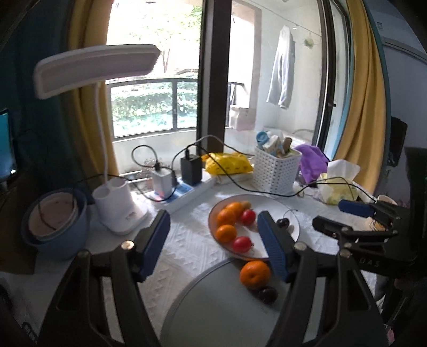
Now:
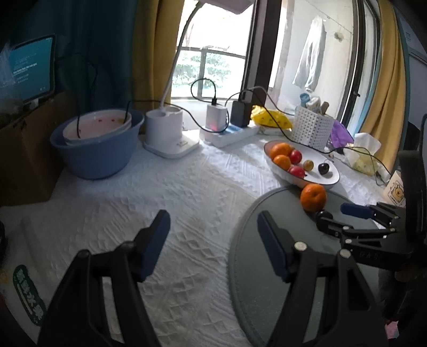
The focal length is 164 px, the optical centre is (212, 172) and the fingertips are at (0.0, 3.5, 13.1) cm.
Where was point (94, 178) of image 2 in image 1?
[61, 260]
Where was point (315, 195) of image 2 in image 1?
[253, 276]
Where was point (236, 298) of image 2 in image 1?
out of view
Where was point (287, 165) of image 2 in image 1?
[232, 236]
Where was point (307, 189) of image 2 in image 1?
[244, 270]
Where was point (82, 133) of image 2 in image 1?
[45, 216]
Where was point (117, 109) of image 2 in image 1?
[67, 192]
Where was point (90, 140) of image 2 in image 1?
[49, 236]
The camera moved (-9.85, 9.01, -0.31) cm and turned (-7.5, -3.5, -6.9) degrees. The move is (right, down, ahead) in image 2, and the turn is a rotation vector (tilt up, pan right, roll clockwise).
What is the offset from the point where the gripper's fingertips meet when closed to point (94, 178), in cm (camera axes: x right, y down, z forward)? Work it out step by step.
Same point in image 1: (61, 260)
Lens distortion: too large to triangulate
Depth by eye ≈ 20.7 cm
Right of the camera ≈ -18.3 cm
Down from the camera ≈ 1.0 cm
From the fingertips = (right, down, depth) - fingertips = (-18.3, 1.0, 20.7) - (0.0, 3.5, 13.1) = (-18.3, -2.5, 7.6) cm
If I closed now, would that point be between the fingertips? no
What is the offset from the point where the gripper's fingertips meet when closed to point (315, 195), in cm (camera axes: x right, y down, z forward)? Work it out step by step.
Same point in image 1: (253, 276)
Lens distortion: too large to triangulate
Depth by eye ≈ 20.3 cm
Right of the camera ≈ 15.0 cm
Down from the camera ≈ 3.3 cm
From the fingertips = (right, down, depth) - fingertips = (15.0, 3.3, 20.3) - (0.0, 3.5, 13.1) = (15.0, -0.2, 7.2) cm
If I closed now, would that point be between the fingertips? no
